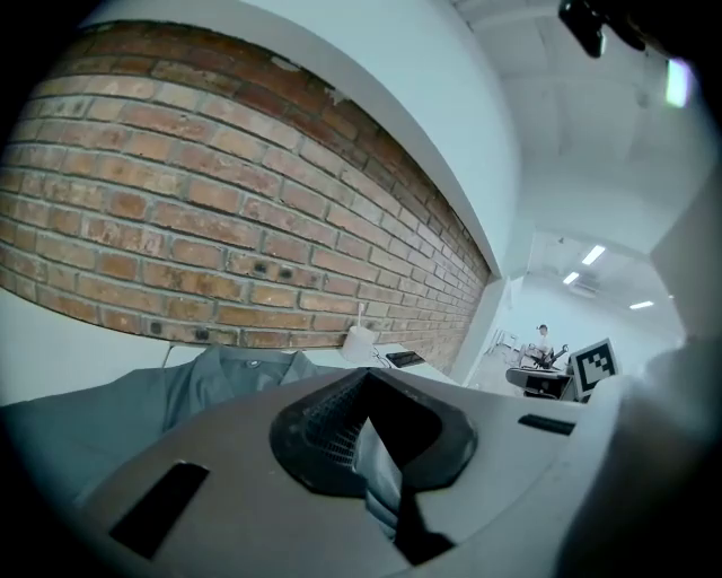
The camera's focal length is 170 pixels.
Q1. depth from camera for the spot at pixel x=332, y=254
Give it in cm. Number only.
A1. 44.2

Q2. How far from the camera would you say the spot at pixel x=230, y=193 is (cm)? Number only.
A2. 25.9

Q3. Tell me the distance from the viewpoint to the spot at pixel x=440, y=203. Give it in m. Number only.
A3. 0.671

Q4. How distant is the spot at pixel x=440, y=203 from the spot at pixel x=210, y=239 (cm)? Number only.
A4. 80.9

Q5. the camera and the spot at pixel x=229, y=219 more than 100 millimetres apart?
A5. Yes.

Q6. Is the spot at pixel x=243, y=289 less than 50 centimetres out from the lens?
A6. Yes.

